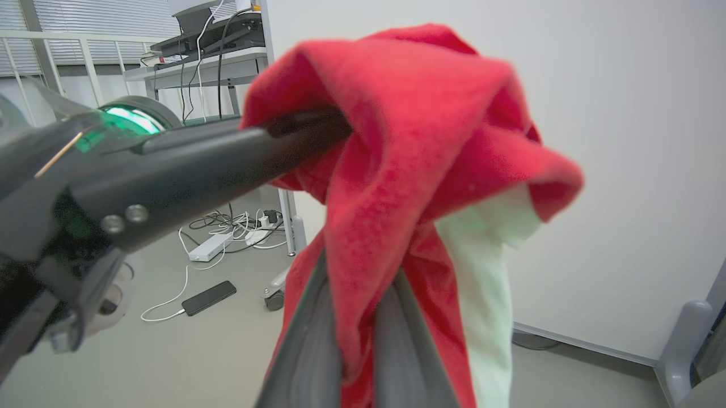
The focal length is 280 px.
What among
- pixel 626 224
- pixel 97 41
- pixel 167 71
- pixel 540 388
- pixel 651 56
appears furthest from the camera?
pixel 97 41

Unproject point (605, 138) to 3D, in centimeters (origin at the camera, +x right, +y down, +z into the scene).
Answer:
(42.2, -11.2, 45.8)

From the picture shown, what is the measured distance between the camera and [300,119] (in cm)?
9.0

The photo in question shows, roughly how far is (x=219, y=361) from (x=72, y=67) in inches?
101.55

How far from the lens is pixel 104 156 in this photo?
0.07 meters

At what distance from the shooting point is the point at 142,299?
954mm

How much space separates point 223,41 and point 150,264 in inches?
37.78

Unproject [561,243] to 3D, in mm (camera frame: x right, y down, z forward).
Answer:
(411, 82, 551)

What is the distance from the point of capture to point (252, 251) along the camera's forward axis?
1210 mm

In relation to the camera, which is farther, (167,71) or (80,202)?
(167,71)

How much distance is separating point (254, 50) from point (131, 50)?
2.14 m

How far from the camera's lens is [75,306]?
2.47 inches

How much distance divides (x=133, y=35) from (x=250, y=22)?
2044mm

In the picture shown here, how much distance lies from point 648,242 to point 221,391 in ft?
3.06

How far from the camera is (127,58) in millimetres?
2165

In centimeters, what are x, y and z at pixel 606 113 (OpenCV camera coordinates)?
(41.4, -15.1, 44.6)

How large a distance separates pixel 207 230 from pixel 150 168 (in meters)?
1.55

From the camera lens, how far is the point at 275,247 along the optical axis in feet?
4.02

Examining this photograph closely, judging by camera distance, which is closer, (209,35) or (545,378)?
(545,378)

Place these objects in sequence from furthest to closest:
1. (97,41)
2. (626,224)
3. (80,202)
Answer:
1. (97,41)
2. (626,224)
3. (80,202)

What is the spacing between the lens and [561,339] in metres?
0.62

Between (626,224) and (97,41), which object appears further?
(97,41)

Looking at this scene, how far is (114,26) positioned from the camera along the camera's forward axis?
2.05 meters
